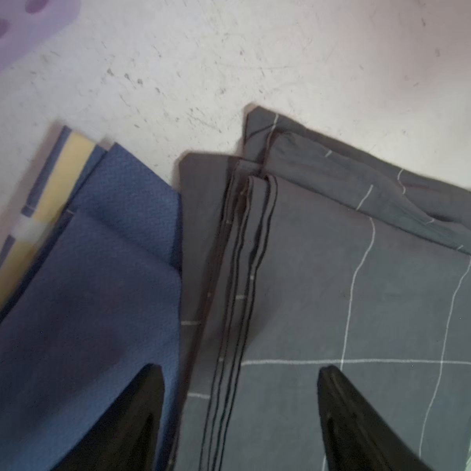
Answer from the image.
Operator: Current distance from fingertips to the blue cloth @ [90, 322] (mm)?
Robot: 65 millimeters
